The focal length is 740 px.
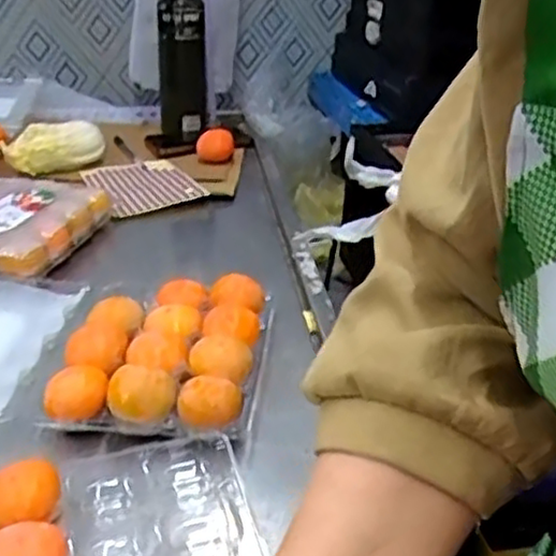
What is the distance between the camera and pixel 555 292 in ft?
0.826

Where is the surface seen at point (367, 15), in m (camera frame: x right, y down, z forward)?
(0.148, -0.435, 1.228)

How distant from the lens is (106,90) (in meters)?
1.328

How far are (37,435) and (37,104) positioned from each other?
0.764 meters

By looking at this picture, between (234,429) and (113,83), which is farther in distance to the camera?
(113,83)

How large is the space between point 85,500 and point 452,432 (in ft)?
0.973

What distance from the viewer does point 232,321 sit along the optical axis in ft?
2.108

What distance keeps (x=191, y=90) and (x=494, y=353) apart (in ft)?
2.998

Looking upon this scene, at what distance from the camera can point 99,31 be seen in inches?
50.03

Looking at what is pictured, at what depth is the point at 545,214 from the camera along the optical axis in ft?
0.819

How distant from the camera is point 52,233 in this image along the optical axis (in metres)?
0.793

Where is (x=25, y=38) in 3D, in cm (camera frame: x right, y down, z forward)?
(-43.3, -41.0, 124.2)

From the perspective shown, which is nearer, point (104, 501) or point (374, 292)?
point (374, 292)

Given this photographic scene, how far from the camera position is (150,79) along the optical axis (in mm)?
1196

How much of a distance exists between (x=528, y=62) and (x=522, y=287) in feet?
0.267

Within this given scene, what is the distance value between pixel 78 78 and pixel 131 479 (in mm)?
948

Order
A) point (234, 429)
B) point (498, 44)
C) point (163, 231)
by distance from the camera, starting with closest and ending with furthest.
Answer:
1. point (498, 44)
2. point (234, 429)
3. point (163, 231)

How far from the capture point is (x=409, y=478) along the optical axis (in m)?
0.302

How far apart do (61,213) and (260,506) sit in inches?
18.35

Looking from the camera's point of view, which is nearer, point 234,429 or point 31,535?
point 31,535

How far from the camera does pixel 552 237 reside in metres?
0.249

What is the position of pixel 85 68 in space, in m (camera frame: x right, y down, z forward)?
(-0.339, -0.369, 1.282)

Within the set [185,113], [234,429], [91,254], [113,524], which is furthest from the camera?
[185,113]
